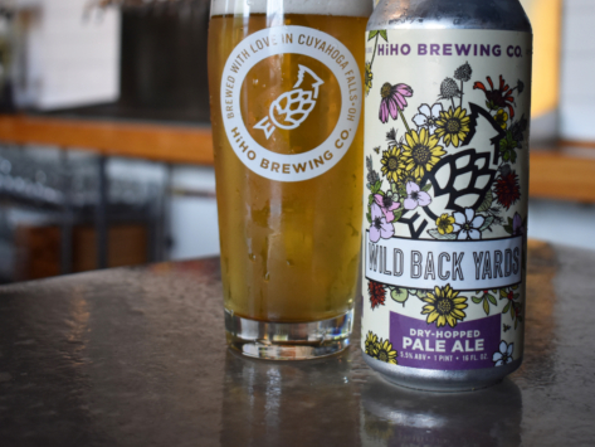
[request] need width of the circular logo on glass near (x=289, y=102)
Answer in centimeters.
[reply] roughly 6.2 centimeters
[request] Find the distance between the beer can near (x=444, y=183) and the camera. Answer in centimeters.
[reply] roughly 46.9 centimeters
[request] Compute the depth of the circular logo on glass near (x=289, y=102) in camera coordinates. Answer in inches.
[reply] roughly 19.9 inches
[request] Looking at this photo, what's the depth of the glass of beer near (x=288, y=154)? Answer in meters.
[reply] roughly 0.509 meters
